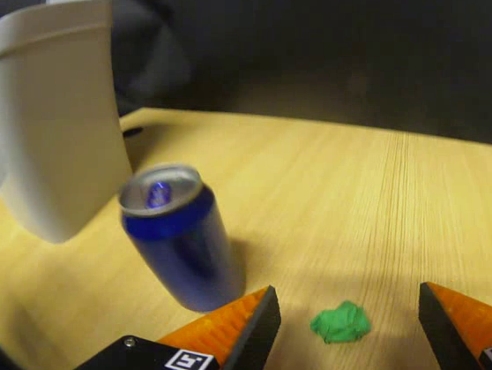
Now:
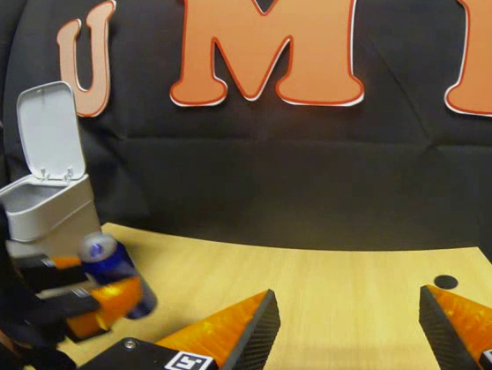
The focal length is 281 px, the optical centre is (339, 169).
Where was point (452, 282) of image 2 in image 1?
out of view
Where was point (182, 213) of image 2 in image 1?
[242, 71]
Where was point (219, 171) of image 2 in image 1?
[304, 4]
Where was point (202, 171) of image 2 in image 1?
[278, 7]
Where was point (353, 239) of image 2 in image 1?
[476, 118]
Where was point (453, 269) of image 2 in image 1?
out of view
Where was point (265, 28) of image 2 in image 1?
out of view
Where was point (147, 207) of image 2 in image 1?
[195, 70]
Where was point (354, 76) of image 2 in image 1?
out of view
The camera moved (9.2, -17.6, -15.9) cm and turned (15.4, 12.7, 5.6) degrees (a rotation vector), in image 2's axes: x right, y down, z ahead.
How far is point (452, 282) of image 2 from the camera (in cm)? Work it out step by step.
Match in image 1: out of view, so can't triangulate
Depth by eye ≈ 54.3 cm
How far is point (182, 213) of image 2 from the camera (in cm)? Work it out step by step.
Match in image 1: (242, 71)
Lens distortion: too large to triangulate
Depth by eye ≈ 60.2 cm
